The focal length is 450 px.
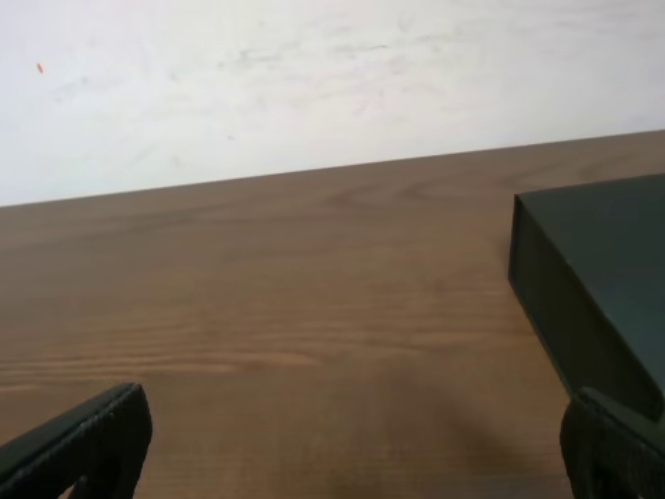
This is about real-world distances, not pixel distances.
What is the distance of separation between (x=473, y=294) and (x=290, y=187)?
29.8cm

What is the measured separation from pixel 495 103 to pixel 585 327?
42.3 centimetres

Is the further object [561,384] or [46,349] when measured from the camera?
[46,349]

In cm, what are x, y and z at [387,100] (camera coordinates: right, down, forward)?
(7.2, -19.5, 58.8)

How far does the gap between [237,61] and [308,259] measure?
29.8 cm

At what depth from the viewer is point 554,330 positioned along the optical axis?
0.936ft

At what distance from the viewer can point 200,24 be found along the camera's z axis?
21.77 inches

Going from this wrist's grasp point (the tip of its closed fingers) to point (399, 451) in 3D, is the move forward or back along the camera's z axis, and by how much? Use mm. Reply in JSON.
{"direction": "forward", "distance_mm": 165}

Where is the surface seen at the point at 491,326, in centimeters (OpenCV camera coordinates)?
(11.9, 5.7, 33.1)

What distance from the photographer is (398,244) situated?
439 millimetres

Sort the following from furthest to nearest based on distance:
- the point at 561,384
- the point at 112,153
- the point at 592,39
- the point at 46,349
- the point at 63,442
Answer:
the point at 112,153 > the point at 592,39 > the point at 46,349 > the point at 561,384 > the point at 63,442

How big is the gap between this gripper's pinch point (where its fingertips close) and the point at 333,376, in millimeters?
225

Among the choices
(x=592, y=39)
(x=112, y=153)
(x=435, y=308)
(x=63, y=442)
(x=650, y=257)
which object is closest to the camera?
(x=63, y=442)

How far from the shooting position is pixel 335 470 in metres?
0.26

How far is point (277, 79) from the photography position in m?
0.58

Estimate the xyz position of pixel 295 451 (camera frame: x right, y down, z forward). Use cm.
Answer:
(-2.2, 12.1, 27.0)

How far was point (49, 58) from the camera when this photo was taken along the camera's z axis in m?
0.58

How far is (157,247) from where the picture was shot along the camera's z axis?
49.9 cm

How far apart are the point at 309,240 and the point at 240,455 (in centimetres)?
23.8

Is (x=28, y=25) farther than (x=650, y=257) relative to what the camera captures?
Yes

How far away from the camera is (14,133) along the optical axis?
62.3cm

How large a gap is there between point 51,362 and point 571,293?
0.39 metres

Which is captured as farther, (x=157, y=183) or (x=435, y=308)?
(x=157, y=183)

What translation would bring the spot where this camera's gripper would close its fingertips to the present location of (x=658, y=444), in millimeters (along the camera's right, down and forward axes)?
(46, -4, -29)

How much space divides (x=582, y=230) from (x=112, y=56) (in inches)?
22.59

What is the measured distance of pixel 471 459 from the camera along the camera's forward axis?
0.25 meters

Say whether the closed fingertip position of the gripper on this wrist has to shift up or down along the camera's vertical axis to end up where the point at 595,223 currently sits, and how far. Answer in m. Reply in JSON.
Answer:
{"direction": "up", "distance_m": 0.050}
